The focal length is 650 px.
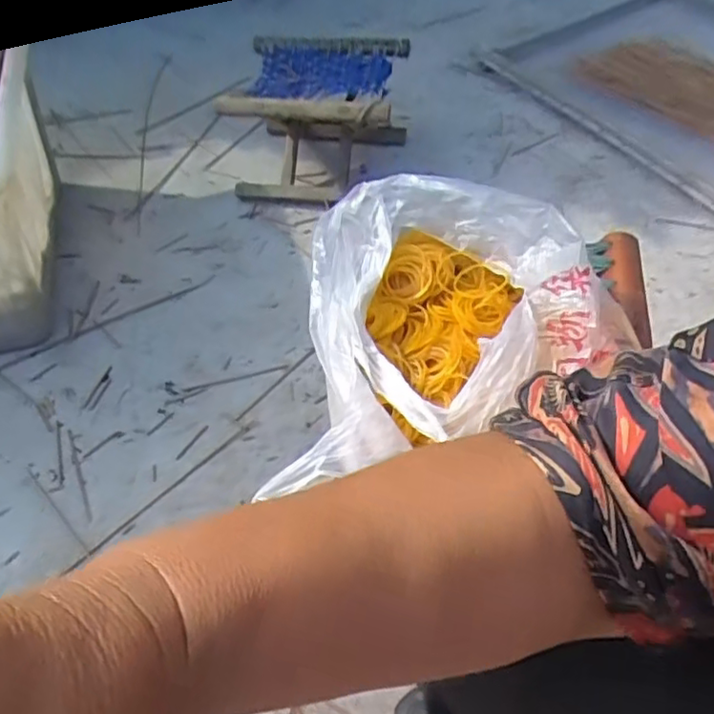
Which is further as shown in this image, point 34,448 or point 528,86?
point 528,86

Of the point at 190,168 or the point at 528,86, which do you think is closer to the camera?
the point at 190,168

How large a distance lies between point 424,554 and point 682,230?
1059 millimetres

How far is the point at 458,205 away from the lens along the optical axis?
553 mm

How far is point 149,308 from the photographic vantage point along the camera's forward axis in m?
1.00

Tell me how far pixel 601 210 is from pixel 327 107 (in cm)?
52.2

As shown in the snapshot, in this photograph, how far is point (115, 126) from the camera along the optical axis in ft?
4.34

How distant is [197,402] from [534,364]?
561 mm

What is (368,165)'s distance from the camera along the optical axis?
1.19 m

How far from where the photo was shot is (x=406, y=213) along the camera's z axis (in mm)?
571

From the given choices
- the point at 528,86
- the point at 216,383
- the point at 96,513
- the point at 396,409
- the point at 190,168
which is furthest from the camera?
the point at 528,86

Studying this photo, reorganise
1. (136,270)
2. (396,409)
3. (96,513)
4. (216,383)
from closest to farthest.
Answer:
(396,409) < (96,513) < (216,383) < (136,270)

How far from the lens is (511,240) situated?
539 millimetres

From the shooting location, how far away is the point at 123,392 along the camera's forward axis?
0.91 m

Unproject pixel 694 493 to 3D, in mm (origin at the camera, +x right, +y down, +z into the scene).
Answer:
(103, 42, 198)

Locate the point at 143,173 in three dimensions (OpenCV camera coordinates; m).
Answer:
(-0.399, -0.344, 1.212)

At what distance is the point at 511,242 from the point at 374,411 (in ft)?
0.64

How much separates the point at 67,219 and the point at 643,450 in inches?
44.05

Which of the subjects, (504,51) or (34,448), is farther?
(504,51)

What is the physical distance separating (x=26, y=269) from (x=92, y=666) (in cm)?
85.0

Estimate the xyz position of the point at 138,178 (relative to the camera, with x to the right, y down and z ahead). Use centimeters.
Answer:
(-40.5, -33.2, 120.2)

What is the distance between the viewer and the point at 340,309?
1.632 ft

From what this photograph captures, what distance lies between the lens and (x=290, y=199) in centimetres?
112.4
